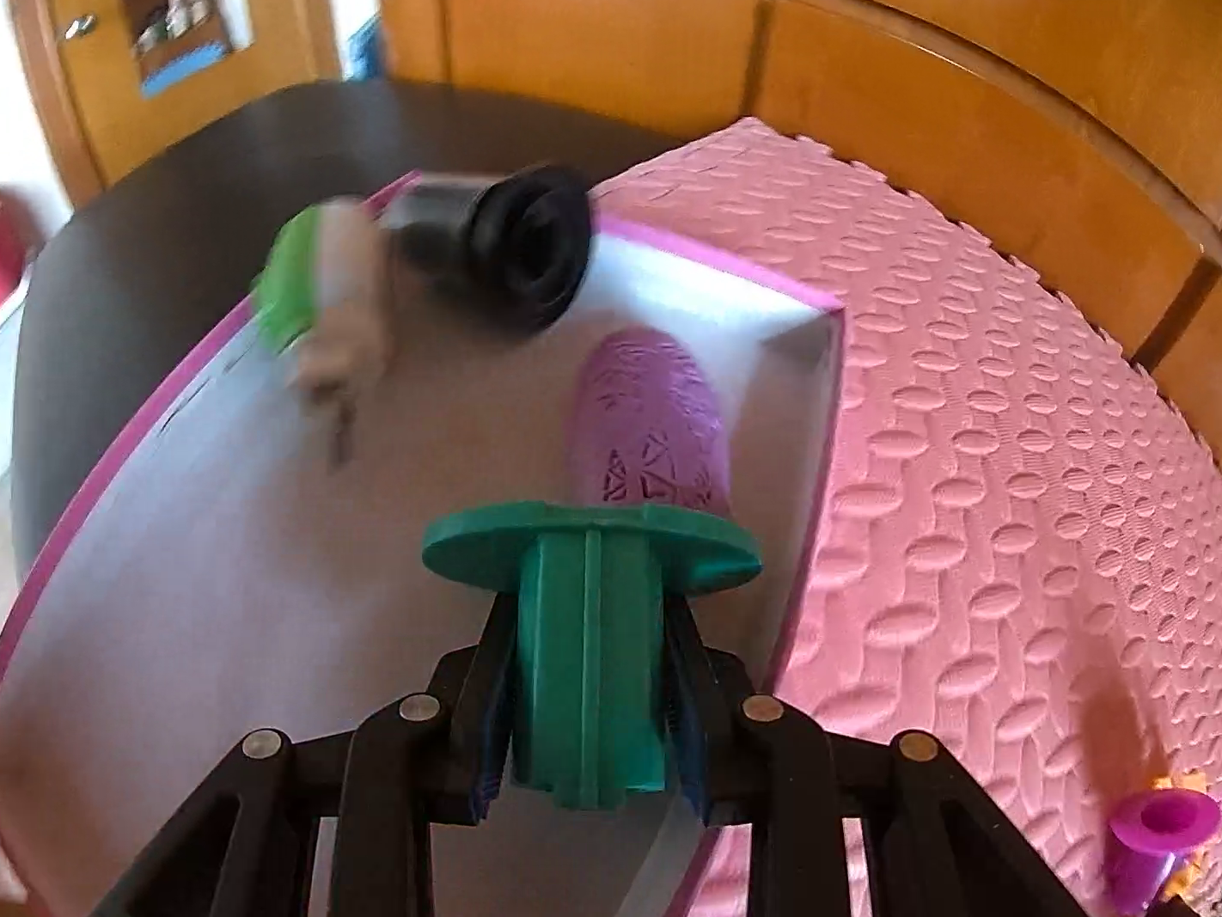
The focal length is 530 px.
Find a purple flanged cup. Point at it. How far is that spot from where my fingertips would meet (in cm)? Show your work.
Where the fingertips would meet: at (593, 610), depth: about 12.9 cm
Purple flanged cup: at (645, 412), depth: about 13.1 cm
Ahead = object depth - fingertip depth = 13.1 - 12.9 = 0.2 cm
Right of the fingertips: about 1.3 cm
Down from the fingertips: about -5.0 cm
Straight-line distance = sqrt(ahead^2 + right^2 + down^2) = sqrt(0.2^2 + 1.3^2 + (-5.0)^2) = 5.2 cm
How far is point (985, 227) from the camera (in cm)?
27.2
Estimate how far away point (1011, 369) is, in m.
0.197
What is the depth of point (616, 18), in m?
0.336
